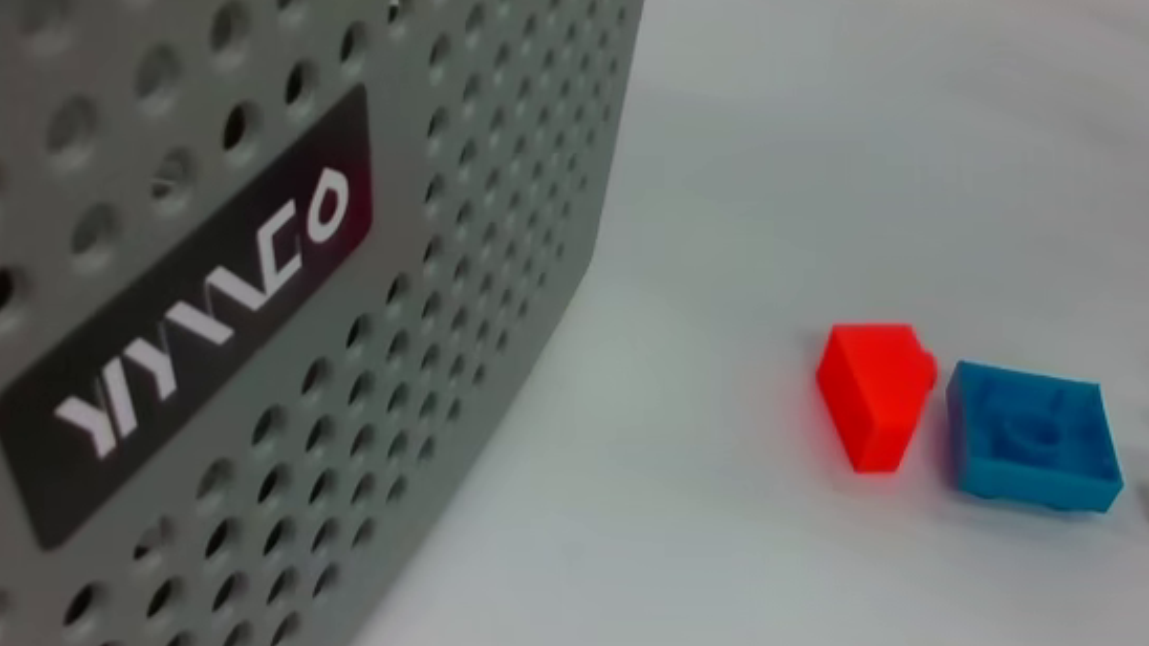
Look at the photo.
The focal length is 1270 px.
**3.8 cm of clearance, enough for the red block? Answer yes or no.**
yes

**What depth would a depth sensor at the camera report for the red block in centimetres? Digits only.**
27.6

